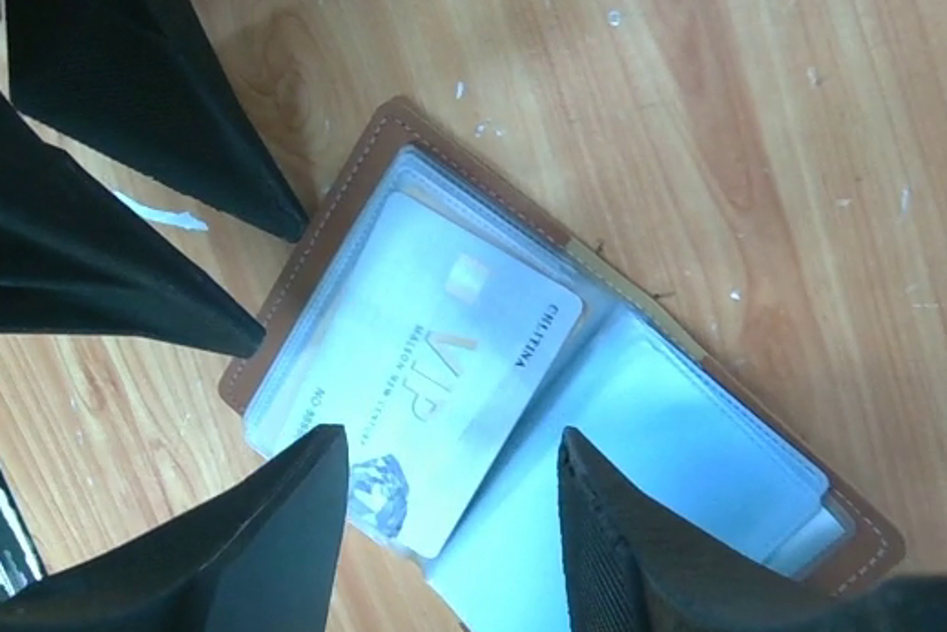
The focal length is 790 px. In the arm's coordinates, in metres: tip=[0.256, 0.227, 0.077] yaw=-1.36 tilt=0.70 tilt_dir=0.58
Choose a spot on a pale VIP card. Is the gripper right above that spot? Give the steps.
Pale VIP card: pixel (447, 327)
Where the gripper would land: (508, 381)
Gap right in the picture ≈ -0.016 m
Gap up in the picture ≈ 0.013 m
Picture right, in the arm's axes = (cos(yaw), sin(yaw)) = (cos(-1.36), sin(-1.36)) = (0.209, -0.978)
Picture up, in the arm's axes = (-sin(yaw), cos(yaw)) = (0.978, 0.209)
Move = gap right × picture right + gap up × picture up = -0.016 × (0.209, -0.978) + 0.013 × (0.978, 0.209) = (0.009, 0.018) m
Target = tip + move = (0.256, 0.227) + (0.009, 0.018) = (0.265, 0.245) m
Length of the move = √(0.009² + 0.018²) = 0.02012 m
Lined up (within 0.02 m)? 0.02012 ≥ 0.02, so no
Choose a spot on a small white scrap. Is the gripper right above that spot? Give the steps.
Small white scrap: pixel (185, 221)
Where the gripper would land: (508, 381)
Gap right in the picture ≈ -0.102 m
Gap up in the picture ≈ 0.035 m
Picture right, in the arm's axes = (cos(yaw), sin(yaw)) = (cos(-1.36), sin(-1.36)) = (0.209, -0.978)
Picture up, in the arm's axes = (-sin(yaw), cos(yaw)) = (0.978, 0.209)
Move = gap right × picture right + gap up × picture up = -0.102 × (0.209, -0.978) + 0.035 × (0.978, 0.209) = (0.013, 0.107) m
Target = tip + move = (0.256, 0.227) + (0.013, 0.107) = (0.269, 0.334) m
Length of the move = √(0.013² + 0.107²) = 0.108 m
Lined up (within 0.02 m)? 0.108 ≥ 0.02, so no
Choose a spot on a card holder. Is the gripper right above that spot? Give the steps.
Card holder: pixel (630, 386)
Where the gripper would land: (508, 381)
Gap right in the picture ≈ 0.029 m
Gap up in the picture ≈ 0.002 m
Picture right, in the arm's axes = (cos(yaw), sin(yaw)) = (cos(-1.36), sin(-1.36)) = (0.209, -0.978)
Picture up, in the arm's axes = (-sin(yaw), cos(yaw)) = (0.978, 0.209)
Move = gap right × picture right + gap up × picture up = 0.029 × (0.209, -0.978) + 0.002 × (0.978, 0.209) = (0.008, -0.028) m
Target = tip + move = (0.256, 0.227) + (0.008, -0.028) = (0.264, 0.199) m
Length of the move = √(0.008² + (-0.028)²) = 0.029 m
Lined up (within 0.02 m)? 0.029 ≥ 0.02, so no
